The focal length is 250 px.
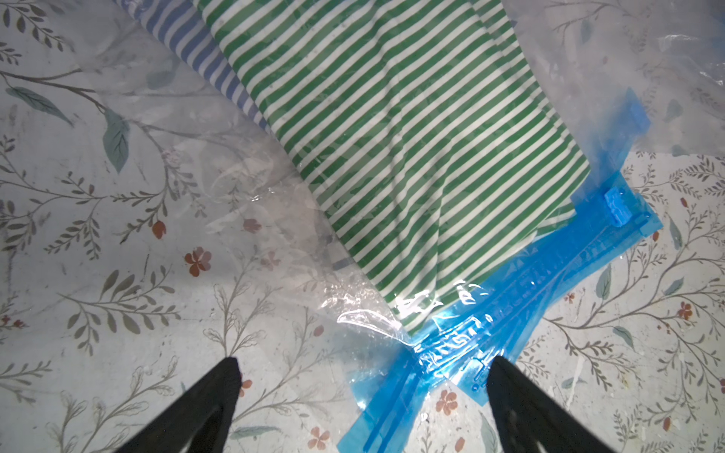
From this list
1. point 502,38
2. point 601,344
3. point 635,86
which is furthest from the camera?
point 635,86

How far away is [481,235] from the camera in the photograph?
0.177 m

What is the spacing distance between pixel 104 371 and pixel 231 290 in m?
0.082

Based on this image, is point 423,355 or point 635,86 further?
point 635,86

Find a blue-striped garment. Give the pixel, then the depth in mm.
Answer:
(204,59), 180 mm

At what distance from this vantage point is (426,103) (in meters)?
0.174

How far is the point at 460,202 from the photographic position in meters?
0.176

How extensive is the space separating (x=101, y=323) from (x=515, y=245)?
27.5 centimetres

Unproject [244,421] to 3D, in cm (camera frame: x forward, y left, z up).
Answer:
(16.3, 7.6, -11.8)

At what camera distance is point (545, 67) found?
0.232 meters

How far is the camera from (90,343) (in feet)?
0.501

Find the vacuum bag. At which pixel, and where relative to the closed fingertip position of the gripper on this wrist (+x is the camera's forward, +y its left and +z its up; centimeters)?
[235,188], offset (8.0, 8.8, 7.5)

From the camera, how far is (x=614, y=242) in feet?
0.681

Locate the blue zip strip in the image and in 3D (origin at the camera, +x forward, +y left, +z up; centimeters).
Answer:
(529,298), at (18.4, -12.2, -5.0)

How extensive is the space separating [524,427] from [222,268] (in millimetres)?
173

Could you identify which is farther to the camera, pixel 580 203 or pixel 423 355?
pixel 580 203

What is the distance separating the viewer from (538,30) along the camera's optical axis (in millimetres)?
235

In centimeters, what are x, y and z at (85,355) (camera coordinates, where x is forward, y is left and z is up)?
(15.2, 16.6, -7.3)

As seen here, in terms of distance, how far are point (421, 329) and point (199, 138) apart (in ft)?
0.643

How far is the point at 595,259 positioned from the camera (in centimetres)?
20.4
